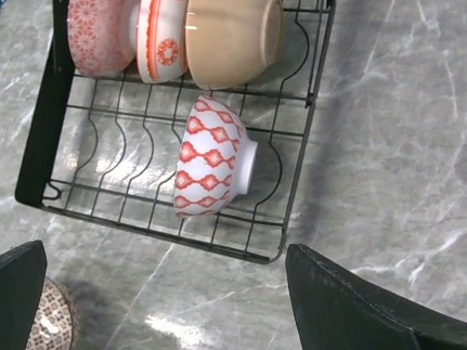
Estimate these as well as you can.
Prompt: What's the overall length of the patterned bowl at (217, 150)?
Response: 9.5 centimetres

